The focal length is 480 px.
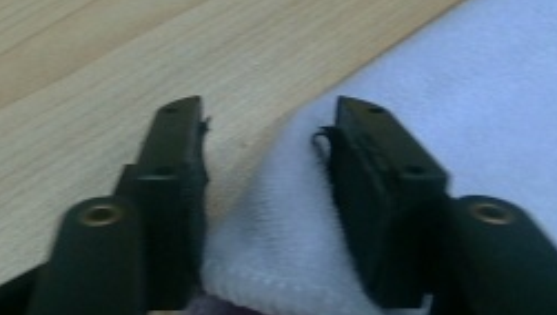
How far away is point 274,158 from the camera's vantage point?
0.342 feet

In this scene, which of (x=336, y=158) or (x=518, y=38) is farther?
(x=518, y=38)

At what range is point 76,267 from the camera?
59mm

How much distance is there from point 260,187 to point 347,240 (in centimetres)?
2.0

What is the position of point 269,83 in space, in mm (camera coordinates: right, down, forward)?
(-3, -19, 124)

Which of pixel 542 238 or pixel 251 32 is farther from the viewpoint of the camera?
pixel 251 32

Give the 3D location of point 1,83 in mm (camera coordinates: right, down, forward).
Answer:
(-68, -18, 112)

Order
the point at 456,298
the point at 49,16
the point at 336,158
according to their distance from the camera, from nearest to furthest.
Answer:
1. the point at 456,298
2. the point at 336,158
3. the point at 49,16

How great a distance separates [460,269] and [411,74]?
0.064 metres

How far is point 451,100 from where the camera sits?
0.118 metres

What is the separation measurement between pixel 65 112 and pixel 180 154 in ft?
0.161

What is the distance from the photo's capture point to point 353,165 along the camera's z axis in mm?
88

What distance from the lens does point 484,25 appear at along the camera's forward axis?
0.132m

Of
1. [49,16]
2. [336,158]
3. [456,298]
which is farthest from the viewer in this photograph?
[49,16]

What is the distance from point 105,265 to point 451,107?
88 millimetres

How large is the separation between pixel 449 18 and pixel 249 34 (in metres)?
0.058

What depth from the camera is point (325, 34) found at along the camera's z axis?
0.133 metres

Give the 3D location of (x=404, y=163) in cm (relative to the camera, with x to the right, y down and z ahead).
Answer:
(2.0, 0.1, 7.7)

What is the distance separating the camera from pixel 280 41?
130 mm

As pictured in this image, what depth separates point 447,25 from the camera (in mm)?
137

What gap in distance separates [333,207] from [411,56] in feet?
0.165

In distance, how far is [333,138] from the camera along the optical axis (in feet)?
0.325
